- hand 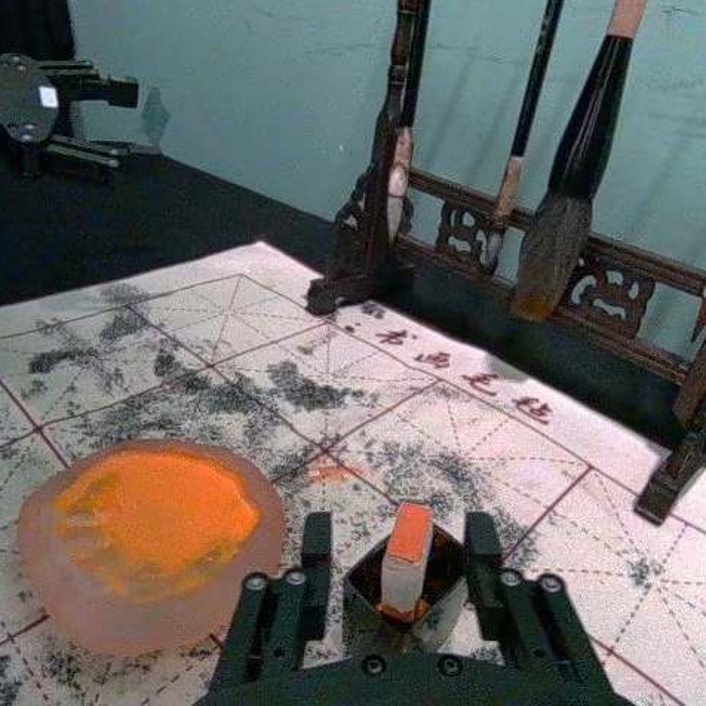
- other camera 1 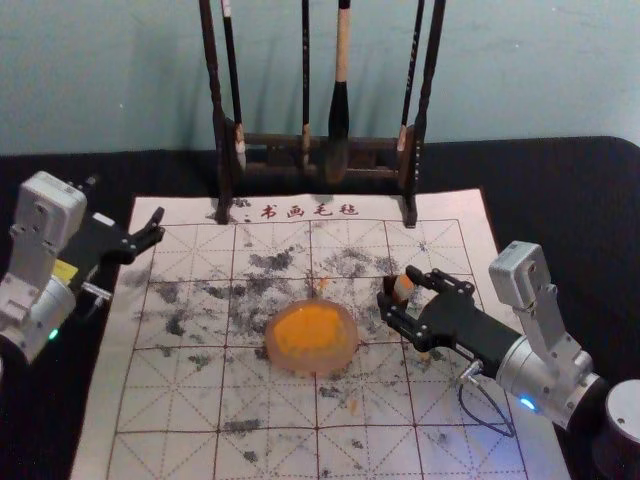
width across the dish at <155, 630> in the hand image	93 mm
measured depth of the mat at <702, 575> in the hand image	251 mm
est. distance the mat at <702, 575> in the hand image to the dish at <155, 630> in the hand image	223 mm
